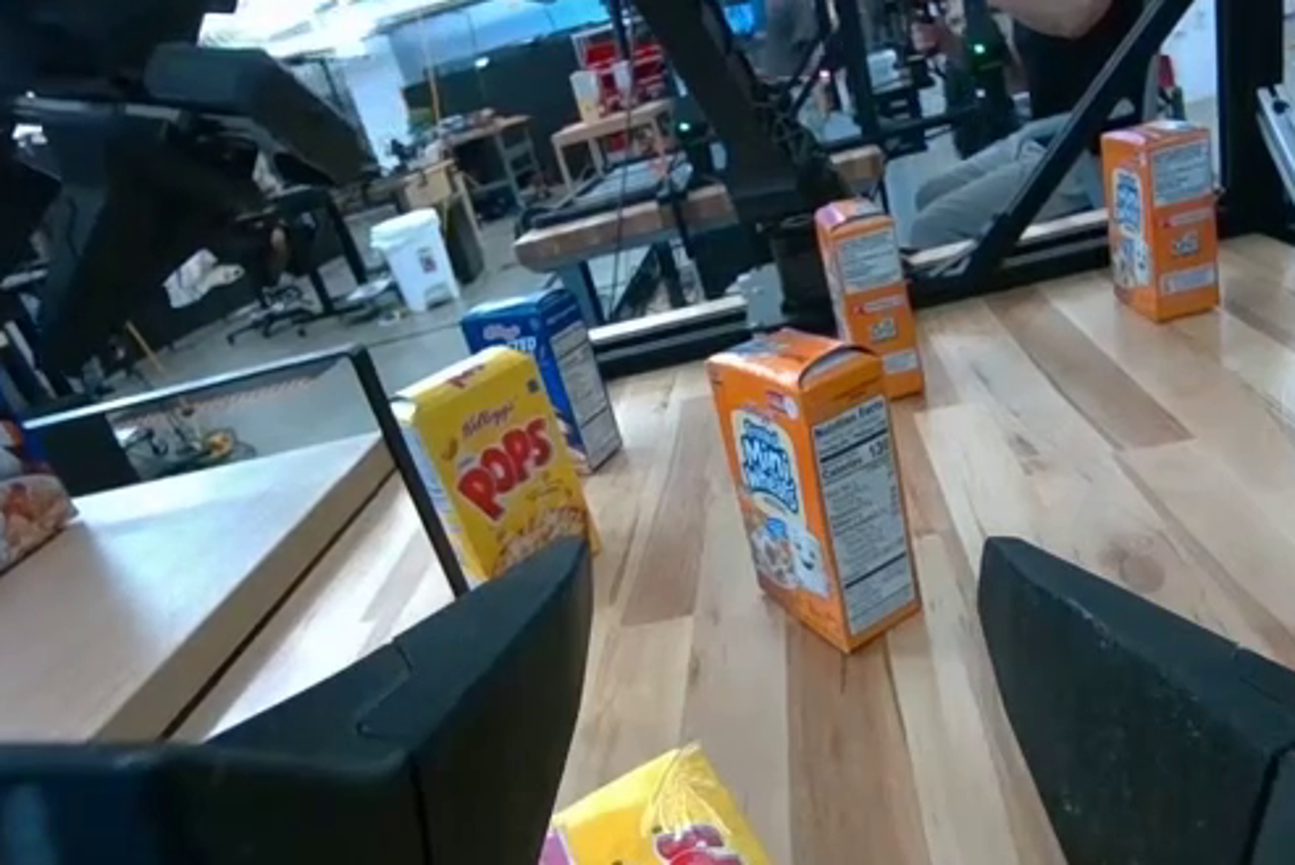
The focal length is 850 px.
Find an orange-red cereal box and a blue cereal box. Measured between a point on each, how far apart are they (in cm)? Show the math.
Orange-red cereal box: at (852, 224), depth ≈ 53.1 cm
Blue cereal box: at (531, 322), depth ≈ 55.6 cm
Difference in the image plane ≈ 21.3 cm
Depth difference = 55.6 - 53.1 = 2.5 cm
Total distance = √(difference in the image plane² + depth difference²) = √(21.3² + 2.5²) = 21.4 cm
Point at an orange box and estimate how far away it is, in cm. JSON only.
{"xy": [799, 382], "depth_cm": 31.6}
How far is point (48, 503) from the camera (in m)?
0.297
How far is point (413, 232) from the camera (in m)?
4.361
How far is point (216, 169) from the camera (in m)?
0.262
